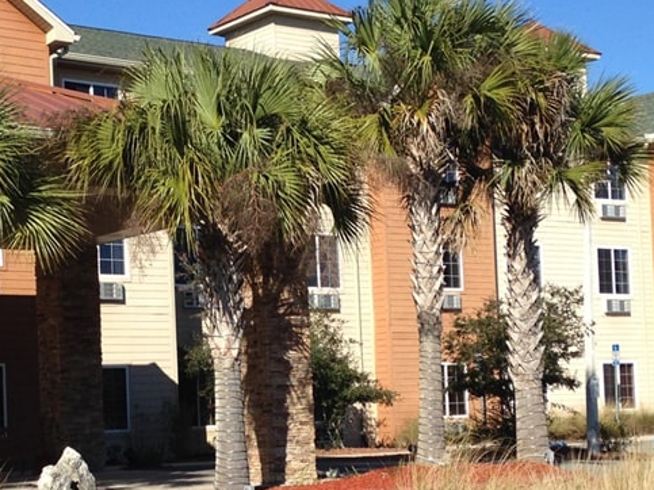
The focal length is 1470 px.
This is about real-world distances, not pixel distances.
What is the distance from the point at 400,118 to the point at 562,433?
16239mm

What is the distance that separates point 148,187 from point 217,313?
6.13ft

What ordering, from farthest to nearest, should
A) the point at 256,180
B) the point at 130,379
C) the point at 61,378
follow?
the point at 130,379 → the point at 61,378 → the point at 256,180

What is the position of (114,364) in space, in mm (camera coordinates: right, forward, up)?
(-4427, 30327, -2498)

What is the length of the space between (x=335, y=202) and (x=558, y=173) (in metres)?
5.50

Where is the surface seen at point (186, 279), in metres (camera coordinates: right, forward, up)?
(-3.08, 31.90, -0.75)

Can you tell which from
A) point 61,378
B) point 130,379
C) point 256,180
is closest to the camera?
point 256,180

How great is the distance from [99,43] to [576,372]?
1523cm

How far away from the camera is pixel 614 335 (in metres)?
40.0

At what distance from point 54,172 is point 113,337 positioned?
13.4 m

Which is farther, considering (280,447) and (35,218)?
(280,447)

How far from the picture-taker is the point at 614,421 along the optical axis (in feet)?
119

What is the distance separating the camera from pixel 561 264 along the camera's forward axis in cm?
3939

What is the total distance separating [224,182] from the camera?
16.0m

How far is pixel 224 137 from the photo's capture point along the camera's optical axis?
52.8 feet

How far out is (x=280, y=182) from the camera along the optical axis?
16.0 metres

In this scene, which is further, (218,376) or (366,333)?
(366,333)

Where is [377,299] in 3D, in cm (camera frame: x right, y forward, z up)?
(118, 3496, -130)

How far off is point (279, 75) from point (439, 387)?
17.3 ft

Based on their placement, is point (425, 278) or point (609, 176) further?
point (609, 176)

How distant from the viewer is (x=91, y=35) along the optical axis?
33.7m

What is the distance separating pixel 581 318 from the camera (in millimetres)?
31760

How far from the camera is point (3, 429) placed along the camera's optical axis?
1068 inches
